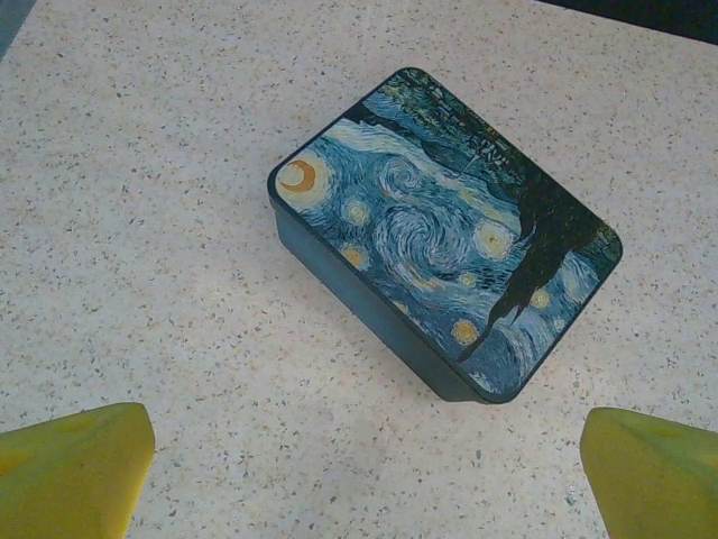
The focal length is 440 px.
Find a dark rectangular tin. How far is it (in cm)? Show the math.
Location: (467, 258)
Edges: (316, 135), (557, 340)
Size in the image = √((557 - 316)² + (340 - 135)²) = 316 px
Real size ≈ 17.2 cm
Distance from the camera = focal length × real size / size in the image = 440 × 17.2 / 316 = 23.9 cm
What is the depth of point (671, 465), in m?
0.07
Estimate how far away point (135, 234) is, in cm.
29.6
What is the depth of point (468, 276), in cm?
23.1
